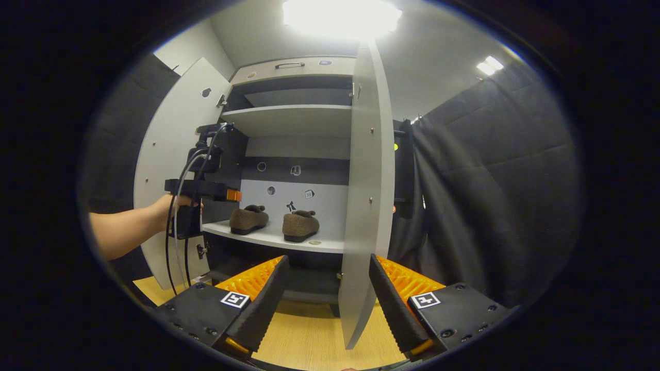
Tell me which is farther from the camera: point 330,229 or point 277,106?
point 330,229

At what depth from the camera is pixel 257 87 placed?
482mm

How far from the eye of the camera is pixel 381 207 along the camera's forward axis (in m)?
0.16

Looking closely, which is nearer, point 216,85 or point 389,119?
point 389,119

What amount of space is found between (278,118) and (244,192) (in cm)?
40.5

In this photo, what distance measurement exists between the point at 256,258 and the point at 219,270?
0.626 ft

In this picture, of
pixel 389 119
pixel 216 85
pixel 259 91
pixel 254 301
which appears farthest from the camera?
pixel 259 91

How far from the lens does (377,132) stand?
0.611ft

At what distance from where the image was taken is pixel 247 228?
0.46 meters

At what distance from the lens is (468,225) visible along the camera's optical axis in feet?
2.21

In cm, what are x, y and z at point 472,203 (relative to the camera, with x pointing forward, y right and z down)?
(66.7, 78.5, 9.1)

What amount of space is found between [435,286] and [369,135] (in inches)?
8.81

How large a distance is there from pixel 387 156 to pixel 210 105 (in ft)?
1.89

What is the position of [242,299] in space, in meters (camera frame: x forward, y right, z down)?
(0.061, -0.048, 0.069)

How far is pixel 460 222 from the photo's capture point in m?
0.75

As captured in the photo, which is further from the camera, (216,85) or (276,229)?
(276,229)

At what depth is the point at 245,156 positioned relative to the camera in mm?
699

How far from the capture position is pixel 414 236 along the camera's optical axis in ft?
3.67

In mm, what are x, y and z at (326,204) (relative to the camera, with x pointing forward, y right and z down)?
(685, -19, 71)

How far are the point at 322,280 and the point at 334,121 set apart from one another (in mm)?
650

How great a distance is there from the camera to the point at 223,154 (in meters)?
0.53

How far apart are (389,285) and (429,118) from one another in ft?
4.72

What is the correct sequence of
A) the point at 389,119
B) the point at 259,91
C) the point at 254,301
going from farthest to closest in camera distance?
the point at 259,91, the point at 389,119, the point at 254,301
